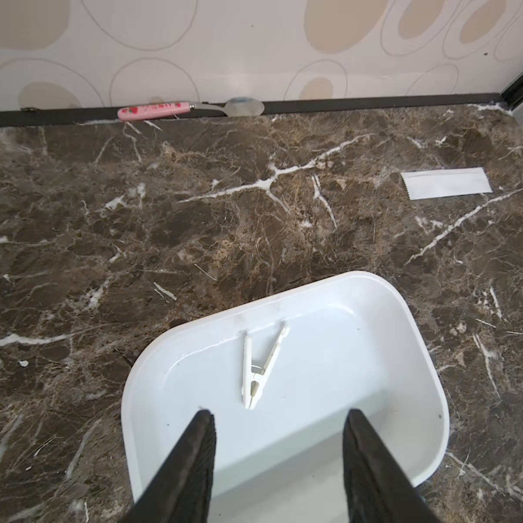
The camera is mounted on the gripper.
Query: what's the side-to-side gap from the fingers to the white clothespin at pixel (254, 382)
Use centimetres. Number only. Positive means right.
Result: -2.1
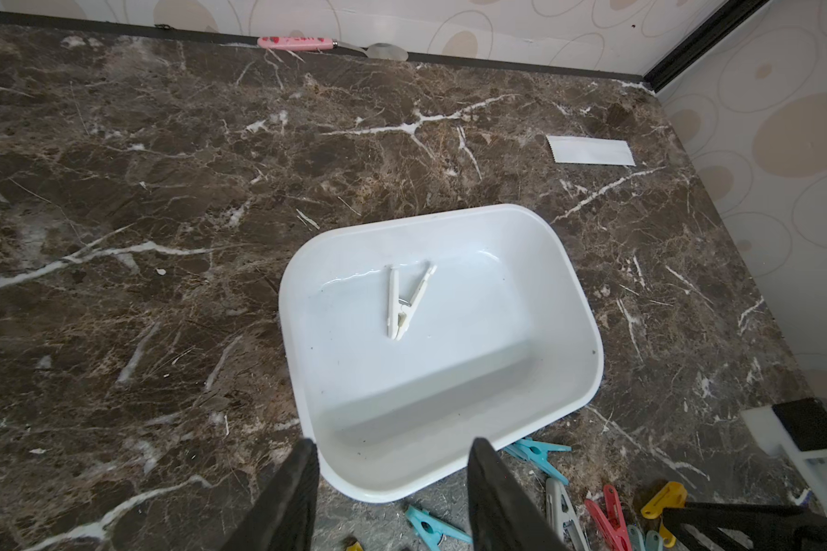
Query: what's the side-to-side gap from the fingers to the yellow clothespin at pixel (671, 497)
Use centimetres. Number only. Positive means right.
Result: +27.2
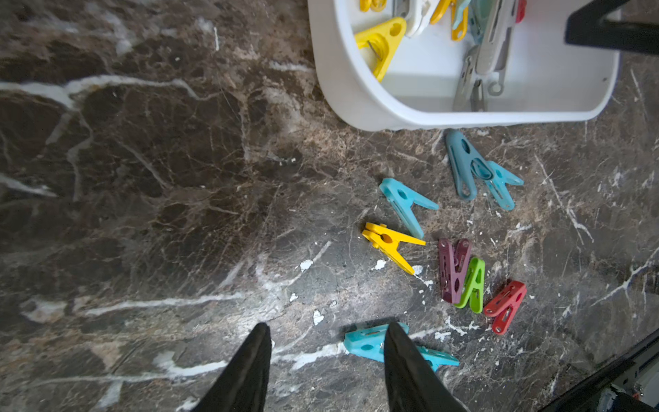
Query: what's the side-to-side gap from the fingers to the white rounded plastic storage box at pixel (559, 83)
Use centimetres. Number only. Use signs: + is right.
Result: +21.1
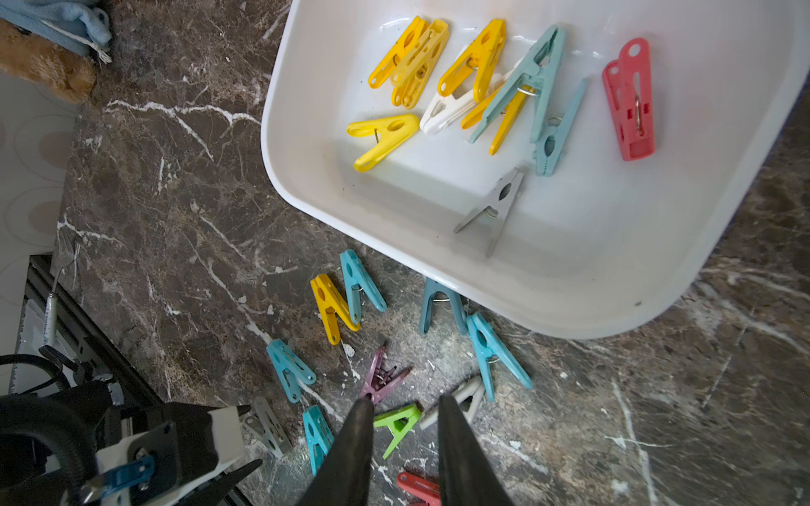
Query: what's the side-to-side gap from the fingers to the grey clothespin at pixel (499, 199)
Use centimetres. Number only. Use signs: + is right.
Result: +6.4
